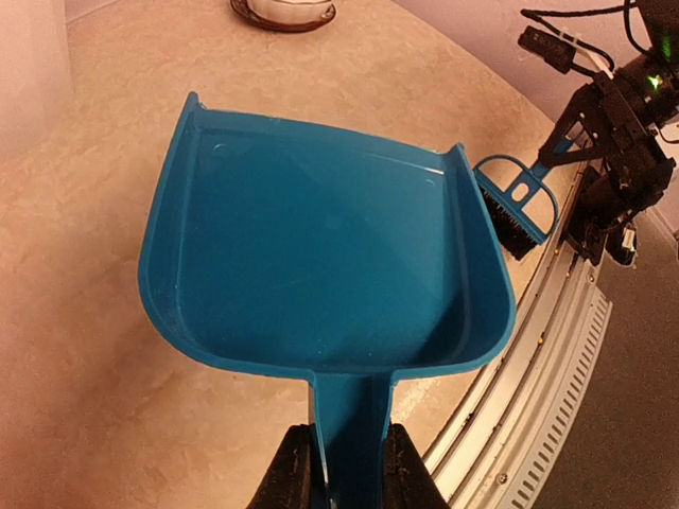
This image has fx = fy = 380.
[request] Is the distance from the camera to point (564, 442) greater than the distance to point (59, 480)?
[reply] yes
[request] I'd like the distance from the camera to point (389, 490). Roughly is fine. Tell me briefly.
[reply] The distance between the lens and point (389, 490) is 0.07 meters.
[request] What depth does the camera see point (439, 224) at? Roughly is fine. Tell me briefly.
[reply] Seen from the camera, point (439, 224) lies at a depth of 0.14 meters.
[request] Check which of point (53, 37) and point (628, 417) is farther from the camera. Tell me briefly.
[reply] Looking at point (53, 37) and point (628, 417), the one further back is point (628, 417).
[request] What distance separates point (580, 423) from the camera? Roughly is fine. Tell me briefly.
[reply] Point (580, 423) lies at roughly 0.31 meters from the camera.
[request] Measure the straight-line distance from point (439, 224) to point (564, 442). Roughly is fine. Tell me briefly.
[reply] The estimated distance from point (564, 442) to point (439, 224) is 0.32 meters.
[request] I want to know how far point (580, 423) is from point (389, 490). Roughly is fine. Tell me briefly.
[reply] The straight-line distance between point (580, 423) and point (389, 490) is 0.37 meters.
